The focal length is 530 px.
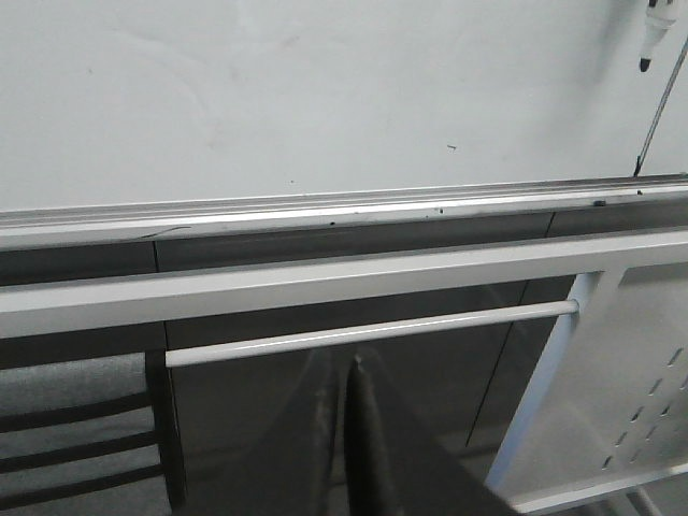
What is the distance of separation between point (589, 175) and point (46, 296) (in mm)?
311

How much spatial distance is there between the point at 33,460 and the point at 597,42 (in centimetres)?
41.2

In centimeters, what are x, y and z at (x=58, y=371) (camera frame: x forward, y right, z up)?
(30.7, -16.4, -7.7)

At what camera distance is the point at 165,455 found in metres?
0.375

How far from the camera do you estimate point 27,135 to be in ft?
0.740

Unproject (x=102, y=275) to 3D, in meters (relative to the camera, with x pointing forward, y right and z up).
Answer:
(0.276, -0.125, -0.020)

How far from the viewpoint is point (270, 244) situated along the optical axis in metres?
0.289

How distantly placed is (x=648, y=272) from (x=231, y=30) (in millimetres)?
355

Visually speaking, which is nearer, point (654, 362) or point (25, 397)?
point (25, 397)

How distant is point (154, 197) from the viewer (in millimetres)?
258

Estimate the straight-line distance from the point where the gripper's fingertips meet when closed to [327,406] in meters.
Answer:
0.030

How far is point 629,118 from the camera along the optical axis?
30.7 centimetres

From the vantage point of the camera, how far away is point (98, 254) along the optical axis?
0.266 m

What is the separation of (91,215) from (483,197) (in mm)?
211

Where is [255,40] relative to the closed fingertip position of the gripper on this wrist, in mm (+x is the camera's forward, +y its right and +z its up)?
(110, -38, 116)

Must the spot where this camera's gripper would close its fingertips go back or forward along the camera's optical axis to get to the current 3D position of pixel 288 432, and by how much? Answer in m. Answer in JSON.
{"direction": "back", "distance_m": 0.037}

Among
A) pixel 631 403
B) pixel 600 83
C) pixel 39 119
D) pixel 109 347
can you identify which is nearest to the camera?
pixel 39 119

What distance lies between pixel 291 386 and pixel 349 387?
31.1 cm

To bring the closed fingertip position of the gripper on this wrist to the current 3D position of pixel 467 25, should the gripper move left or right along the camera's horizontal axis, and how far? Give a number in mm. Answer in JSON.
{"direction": "right", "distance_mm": 57}

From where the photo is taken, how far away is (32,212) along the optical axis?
0.247m

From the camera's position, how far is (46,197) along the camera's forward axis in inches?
9.61

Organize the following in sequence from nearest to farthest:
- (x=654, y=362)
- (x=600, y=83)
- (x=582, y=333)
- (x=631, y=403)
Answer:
(x=600, y=83) < (x=582, y=333) < (x=654, y=362) < (x=631, y=403)

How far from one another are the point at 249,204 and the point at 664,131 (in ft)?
0.817

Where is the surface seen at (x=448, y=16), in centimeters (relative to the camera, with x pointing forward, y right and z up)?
(24.2, 4.7, 10.0)

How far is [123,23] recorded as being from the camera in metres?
0.210

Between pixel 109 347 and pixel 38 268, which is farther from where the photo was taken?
pixel 109 347
